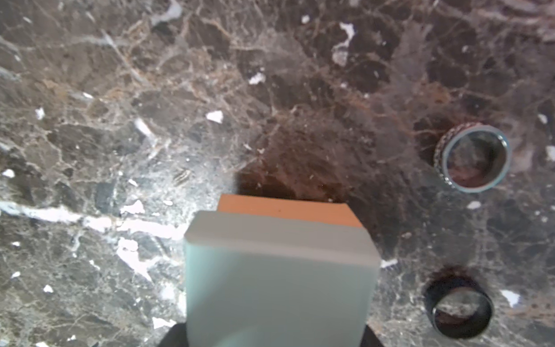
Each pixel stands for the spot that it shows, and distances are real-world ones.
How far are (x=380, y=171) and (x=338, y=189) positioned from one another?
16 mm

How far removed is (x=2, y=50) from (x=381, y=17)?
0.453ft

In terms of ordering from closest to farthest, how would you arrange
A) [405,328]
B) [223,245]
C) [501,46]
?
[223,245], [501,46], [405,328]

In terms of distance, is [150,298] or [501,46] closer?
[501,46]

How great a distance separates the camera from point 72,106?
112 millimetres

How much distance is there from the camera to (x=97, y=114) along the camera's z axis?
11.3 centimetres

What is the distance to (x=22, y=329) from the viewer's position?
0.147 metres

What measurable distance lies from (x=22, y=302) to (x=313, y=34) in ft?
0.575

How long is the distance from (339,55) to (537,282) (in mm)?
111

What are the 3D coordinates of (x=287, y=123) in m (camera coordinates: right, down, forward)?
(0.003, -0.017, 0.109)

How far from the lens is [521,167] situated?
10.7cm

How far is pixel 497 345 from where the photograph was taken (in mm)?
128

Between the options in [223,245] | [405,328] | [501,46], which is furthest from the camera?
[405,328]

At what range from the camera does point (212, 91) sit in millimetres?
107

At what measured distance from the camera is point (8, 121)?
11.6 centimetres

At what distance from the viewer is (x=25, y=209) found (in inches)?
5.00

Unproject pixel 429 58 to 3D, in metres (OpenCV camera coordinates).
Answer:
(0.050, -0.035, 0.099)

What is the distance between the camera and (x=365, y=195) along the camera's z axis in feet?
0.375

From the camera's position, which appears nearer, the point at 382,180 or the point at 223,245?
the point at 223,245

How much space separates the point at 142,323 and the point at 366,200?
11.4 centimetres

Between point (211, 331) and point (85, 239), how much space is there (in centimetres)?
8.4

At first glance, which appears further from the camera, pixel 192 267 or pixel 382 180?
pixel 382 180

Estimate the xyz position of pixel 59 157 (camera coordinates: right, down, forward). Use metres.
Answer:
(-0.089, -0.006, 0.119)
